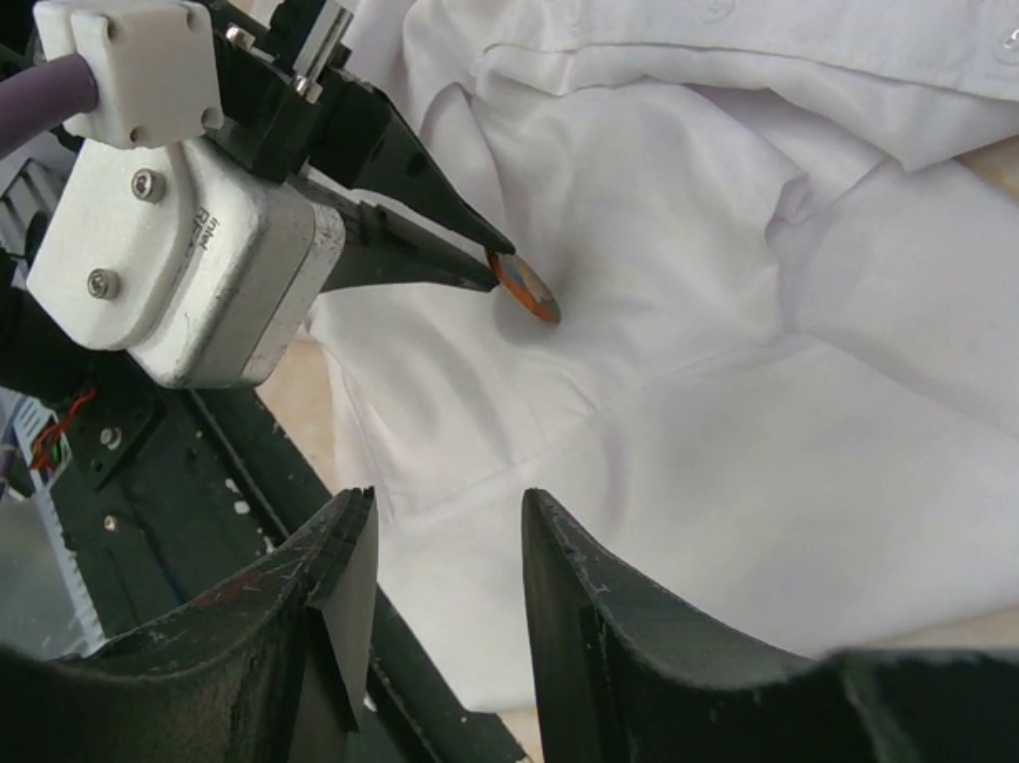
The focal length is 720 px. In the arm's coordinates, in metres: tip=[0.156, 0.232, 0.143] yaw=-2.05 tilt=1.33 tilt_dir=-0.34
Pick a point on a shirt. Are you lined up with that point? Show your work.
Shirt: pixel (755, 432)
Where the gripper would land if lowered straight down: (643, 593)
Error right in the image ≈ 0.047 m
Error up in the image ≈ 0.051 m
Image right, in the arm's axes = (cos(yaw), sin(yaw)) = (cos(-2.05), sin(-2.05)) = (-0.461, -0.887)
Image up, in the arm's axes = (-sin(yaw), cos(yaw)) = (0.887, -0.461)
Move = error right * image right + error up * image up = 0.047 * (-0.461, -0.887) + 0.051 * (0.887, -0.461) = (0.024, -0.065) m
Goal = tip + move = (0.156, 0.232) + (0.024, -0.065) = (0.180, 0.167) m
Length of the move = sqrt(0.024^2 + (-0.065)^2) = 0.069 m
Lined up (within 0.02 m)? 0.069 >= 0.02, so no
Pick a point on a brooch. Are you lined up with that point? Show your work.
Brooch: pixel (526, 286)
Where the gripper would land if lowered straight down: (643, 593)
Error right in the image ≈ -0.024 m
Error up in the image ≈ 0.118 m
Image right, in the arm's axes = (cos(yaw), sin(yaw)) = (cos(-2.05), sin(-2.05)) = (-0.461, -0.887)
Image up, in the arm's axes = (-sin(yaw), cos(yaw)) = (0.887, -0.461)
Move = error right * image right + error up * image up = -0.024 * (-0.461, -0.887) + 0.118 * (0.887, -0.461) = (0.116, -0.033) m
Goal = tip + move = (0.156, 0.232) + (0.116, -0.033) = (0.272, 0.199) m
Length of the move = sqrt(0.116^2 + (-0.033)^2) = 0.121 m
Lined up (within 0.02 m)? 0.121 >= 0.02, so no
